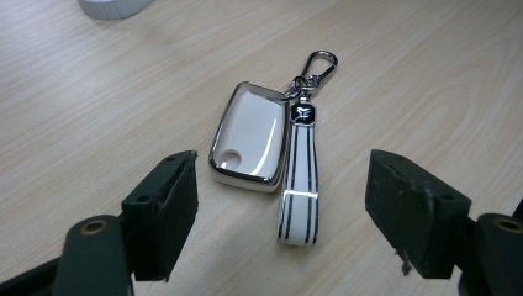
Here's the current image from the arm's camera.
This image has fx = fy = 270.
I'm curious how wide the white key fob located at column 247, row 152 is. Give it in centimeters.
Something like 4.1 cm.

